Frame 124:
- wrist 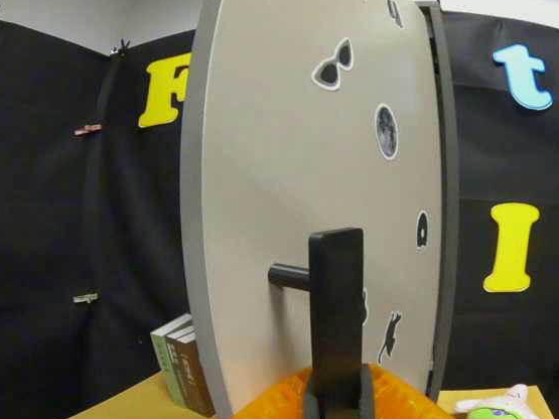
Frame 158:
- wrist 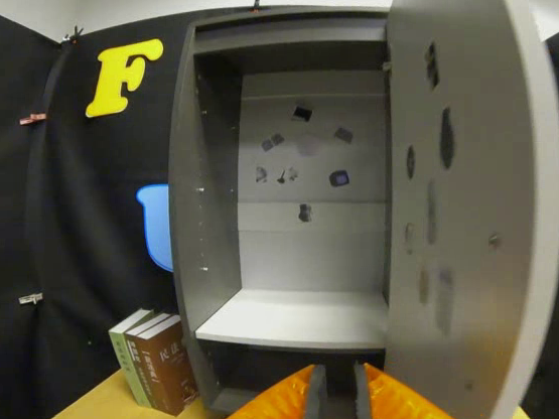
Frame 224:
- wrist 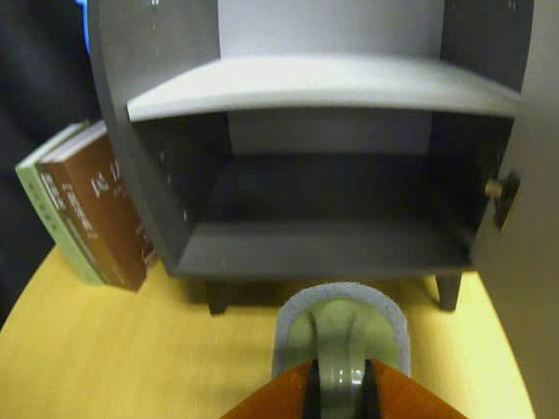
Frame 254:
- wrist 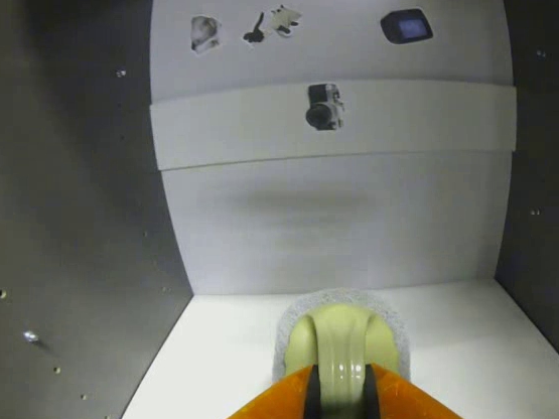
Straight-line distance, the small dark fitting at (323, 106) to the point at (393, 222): 13.8 cm.
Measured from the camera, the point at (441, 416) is 7.9 cm away.
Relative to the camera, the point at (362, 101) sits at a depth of 26.3 cm.
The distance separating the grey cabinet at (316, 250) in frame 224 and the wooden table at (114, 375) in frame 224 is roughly 34.9 cm.
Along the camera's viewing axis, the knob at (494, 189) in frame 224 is 24.5 cm out.
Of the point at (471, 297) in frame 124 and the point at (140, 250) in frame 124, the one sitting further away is the point at (140, 250) in frame 124.
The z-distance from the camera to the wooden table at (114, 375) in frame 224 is 36.4 cm.
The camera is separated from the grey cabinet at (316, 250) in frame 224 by 37.0 cm.
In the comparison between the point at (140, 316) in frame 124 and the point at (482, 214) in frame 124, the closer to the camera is the point at (482, 214) in frame 124.
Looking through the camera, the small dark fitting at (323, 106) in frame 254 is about 26.9 cm away.
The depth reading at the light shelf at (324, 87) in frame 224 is 22.5 cm.
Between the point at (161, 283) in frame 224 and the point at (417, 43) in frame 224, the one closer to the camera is the point at (417, 43) in frame 224.
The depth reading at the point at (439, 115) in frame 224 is 44.8 cm.
